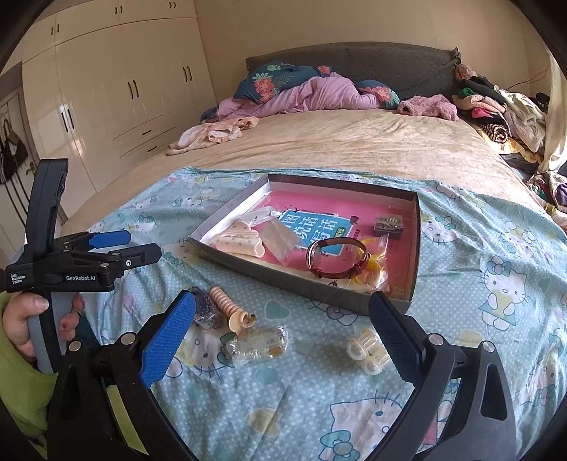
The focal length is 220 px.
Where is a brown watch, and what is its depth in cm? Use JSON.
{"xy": [315, 248], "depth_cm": 25.7}
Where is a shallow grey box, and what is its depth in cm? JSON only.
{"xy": [351, 300], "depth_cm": 20.2}
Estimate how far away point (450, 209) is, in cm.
30.1
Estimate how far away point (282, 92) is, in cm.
129.3
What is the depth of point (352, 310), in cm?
21.4
